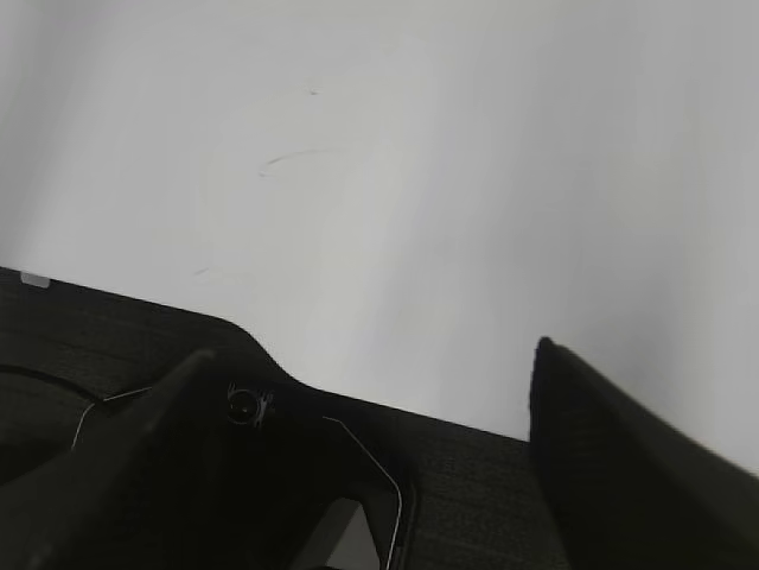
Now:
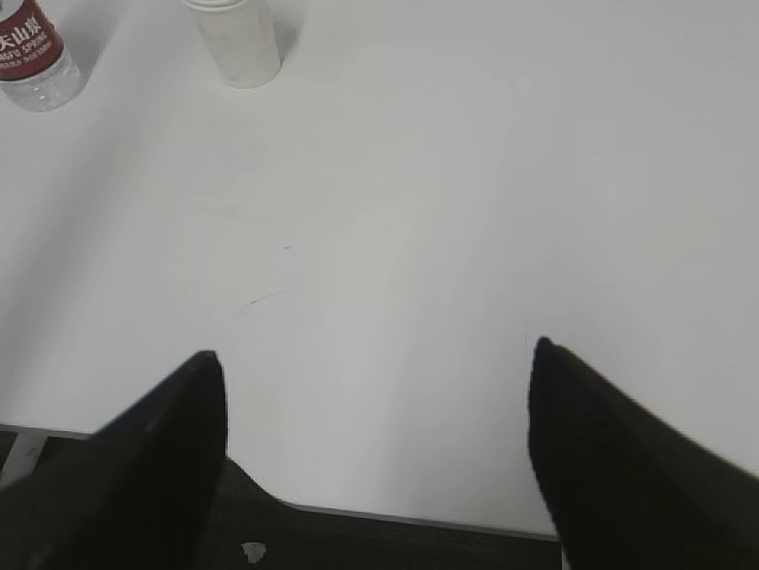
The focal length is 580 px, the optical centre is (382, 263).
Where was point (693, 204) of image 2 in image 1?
out of view
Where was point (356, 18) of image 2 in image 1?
out of view
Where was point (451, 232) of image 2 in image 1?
[514, 96]
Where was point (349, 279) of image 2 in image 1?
[385, 147]
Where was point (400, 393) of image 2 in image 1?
[429, 291]
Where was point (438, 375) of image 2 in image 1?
[473, 276]
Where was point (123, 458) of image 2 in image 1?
on the gripper
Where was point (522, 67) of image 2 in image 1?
out of view
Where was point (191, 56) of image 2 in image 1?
out of view
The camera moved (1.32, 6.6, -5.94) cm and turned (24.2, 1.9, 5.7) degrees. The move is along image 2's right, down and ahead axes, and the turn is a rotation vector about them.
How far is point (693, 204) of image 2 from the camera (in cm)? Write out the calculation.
Match in image 1: out of view, so can't triangulate
Depth by eye: about 40.2 cm
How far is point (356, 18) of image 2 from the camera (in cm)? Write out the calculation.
Match in image 1: out of view, so can't triangulate
Depth by eye: about 55.6 cm
